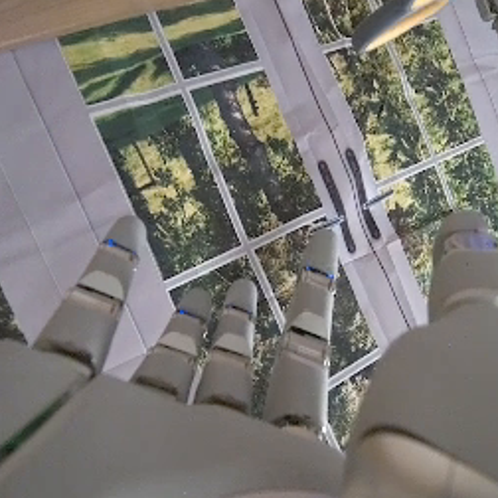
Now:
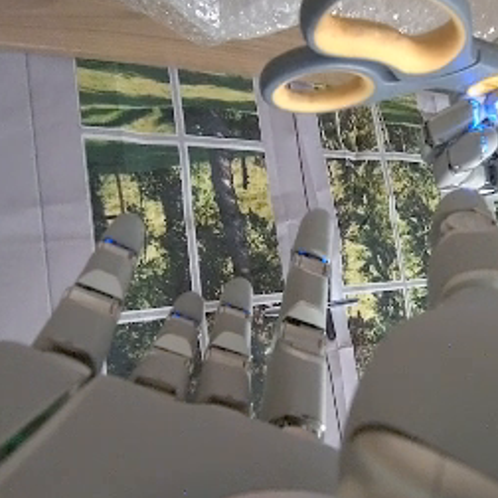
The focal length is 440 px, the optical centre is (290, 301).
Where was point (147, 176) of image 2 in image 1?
[162, 136]
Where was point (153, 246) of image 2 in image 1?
[188, 202]
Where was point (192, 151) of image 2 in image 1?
[196, 94]
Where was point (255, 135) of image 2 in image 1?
[251, 55]
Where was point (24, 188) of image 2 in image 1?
[58, 187]
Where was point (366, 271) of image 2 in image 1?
[394, 159]
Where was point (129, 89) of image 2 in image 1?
[117, 52]
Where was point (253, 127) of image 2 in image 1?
[247, 47]
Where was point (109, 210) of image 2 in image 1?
[139, 181]
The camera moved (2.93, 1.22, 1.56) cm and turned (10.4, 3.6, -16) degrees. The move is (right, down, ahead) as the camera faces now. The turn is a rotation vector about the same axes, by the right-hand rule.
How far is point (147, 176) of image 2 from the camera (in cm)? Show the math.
In image 1: (162, 136)
Lens distortion: small, but non-square pixels can throw off triangulation
Depth ≈ 53.1 cm
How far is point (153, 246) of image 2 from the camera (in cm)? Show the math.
In image 1: (188, 202)
Lens distortion: small, but non-square pixels can throw off triangulation
Depth ≈ 52.7 cm
